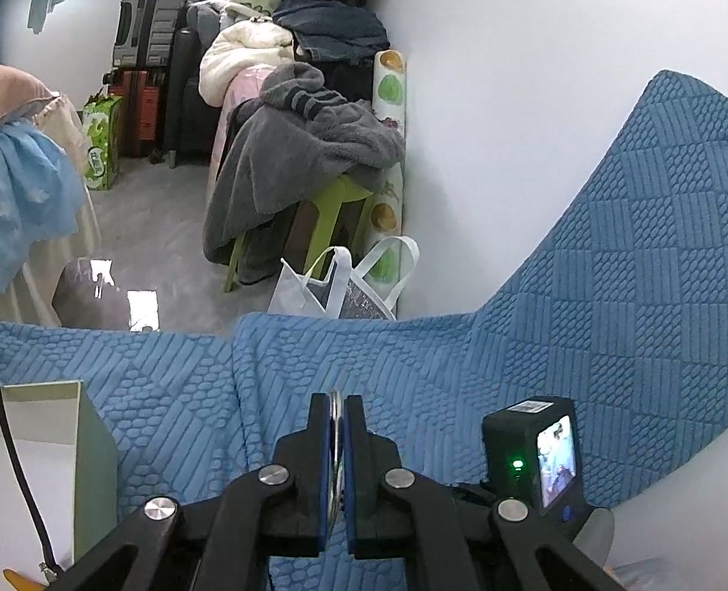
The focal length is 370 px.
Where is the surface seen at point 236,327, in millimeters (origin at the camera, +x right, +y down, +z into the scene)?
(-138, 34, 381)

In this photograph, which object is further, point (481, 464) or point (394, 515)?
point (481, 464)

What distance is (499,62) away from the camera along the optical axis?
61.1 cm

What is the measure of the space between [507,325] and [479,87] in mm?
529

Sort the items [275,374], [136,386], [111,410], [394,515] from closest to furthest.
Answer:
[394,515]
[111,410]
[136,386]
[275,374]

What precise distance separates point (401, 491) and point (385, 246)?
2.133 feet

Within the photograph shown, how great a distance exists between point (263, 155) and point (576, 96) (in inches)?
23.75

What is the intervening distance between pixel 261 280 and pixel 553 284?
751mm

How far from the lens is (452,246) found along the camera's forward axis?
2.520ft

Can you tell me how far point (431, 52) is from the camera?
2.693 ft

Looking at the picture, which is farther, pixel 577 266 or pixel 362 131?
pixel 362 131

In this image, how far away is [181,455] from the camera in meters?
0.26

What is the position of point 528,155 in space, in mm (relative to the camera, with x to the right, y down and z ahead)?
(296, -249, 574)

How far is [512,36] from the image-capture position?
1.858 feet

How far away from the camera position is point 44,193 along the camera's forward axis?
41.6 centimetres

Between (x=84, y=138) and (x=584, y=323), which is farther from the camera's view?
(x=84, y=138)

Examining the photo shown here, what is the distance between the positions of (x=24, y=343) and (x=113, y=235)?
87.5cm

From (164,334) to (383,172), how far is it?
0.54 metres

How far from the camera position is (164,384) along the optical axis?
29.6cm

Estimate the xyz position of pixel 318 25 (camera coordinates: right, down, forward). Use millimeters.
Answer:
(-121, -834, 899)

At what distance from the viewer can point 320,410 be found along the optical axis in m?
0.11

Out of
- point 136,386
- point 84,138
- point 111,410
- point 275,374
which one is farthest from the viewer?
point 84,138

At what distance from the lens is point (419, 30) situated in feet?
2.81
